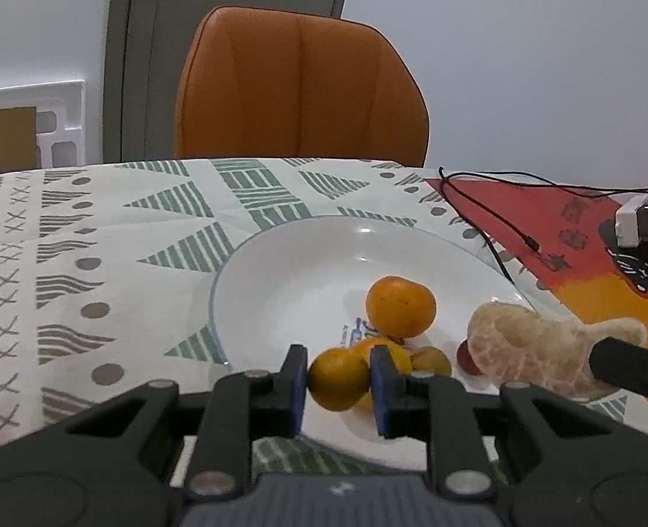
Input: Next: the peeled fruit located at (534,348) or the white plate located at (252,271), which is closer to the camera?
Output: The peeled fruit
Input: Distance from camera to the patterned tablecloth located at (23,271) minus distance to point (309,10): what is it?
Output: -1244 mm
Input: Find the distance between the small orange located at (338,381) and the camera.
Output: 130 mm
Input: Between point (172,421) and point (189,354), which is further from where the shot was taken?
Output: Point (189,354)
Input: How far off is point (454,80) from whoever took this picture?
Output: 1099 mm
